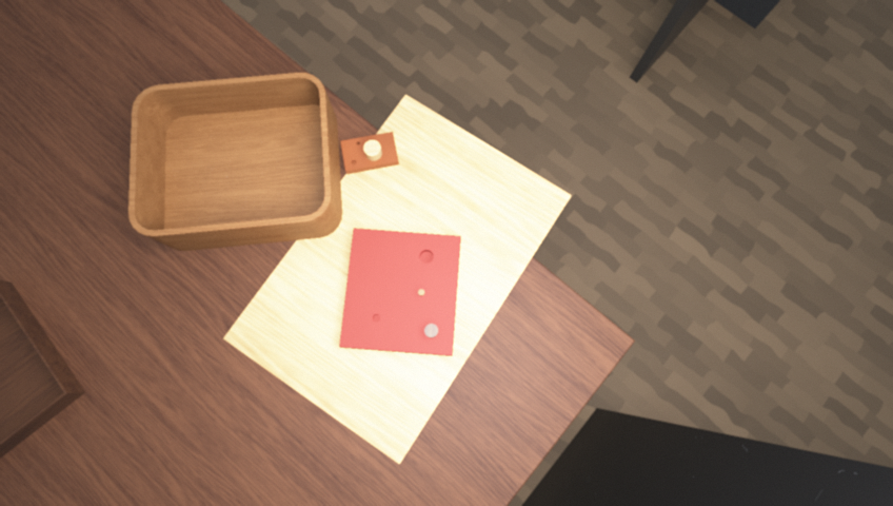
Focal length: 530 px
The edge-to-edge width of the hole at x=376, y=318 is 1.1cm.
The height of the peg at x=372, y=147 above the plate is 1.8cm.
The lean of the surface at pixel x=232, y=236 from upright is 0°.
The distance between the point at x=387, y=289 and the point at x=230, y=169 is 29.9cm.
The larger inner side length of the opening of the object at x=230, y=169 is 24.8cm.
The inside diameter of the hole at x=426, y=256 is 2.0cm.
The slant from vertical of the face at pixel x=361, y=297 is 90°.
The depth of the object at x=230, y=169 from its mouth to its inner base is 7.6cm.
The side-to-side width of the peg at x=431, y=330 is 1.8cm.
